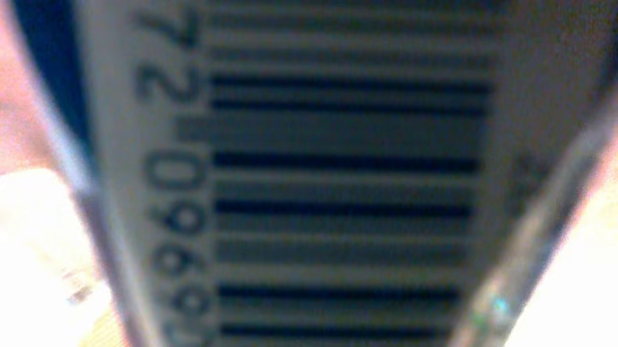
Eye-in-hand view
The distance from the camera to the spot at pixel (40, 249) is 265mm.
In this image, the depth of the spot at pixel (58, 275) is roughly 269mm.
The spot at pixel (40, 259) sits 268mm from the camera.
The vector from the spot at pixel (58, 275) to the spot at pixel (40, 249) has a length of 27mm.
